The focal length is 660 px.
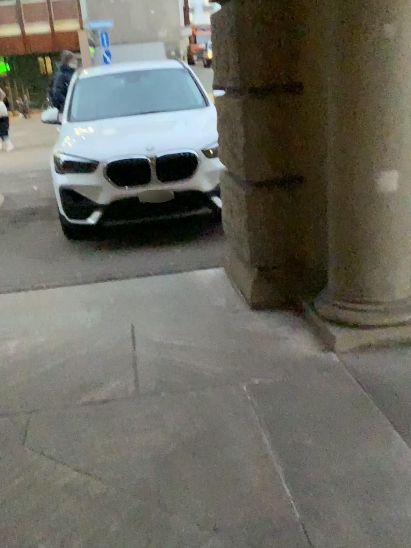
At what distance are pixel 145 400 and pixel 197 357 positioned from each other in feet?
1.62

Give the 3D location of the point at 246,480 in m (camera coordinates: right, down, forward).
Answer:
(0.15, 0.74, 2.35)

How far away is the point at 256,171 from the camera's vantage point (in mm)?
3791

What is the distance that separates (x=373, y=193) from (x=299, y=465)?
1.47 metres

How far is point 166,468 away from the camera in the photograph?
2.45m

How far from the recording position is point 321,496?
7.34ft

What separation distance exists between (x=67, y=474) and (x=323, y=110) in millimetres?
2225

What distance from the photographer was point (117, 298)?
434 cm

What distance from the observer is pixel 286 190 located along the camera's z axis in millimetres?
3853

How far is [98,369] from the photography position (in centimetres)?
332

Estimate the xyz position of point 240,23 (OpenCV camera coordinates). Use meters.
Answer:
(0.19, -1.35, 3.60)

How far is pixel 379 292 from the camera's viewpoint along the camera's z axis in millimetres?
3416

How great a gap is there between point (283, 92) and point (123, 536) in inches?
99.5

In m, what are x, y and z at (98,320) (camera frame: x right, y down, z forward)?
(-0.65, 0.28, 3.98)

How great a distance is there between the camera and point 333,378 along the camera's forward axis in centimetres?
305

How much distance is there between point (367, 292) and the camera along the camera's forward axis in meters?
3.42
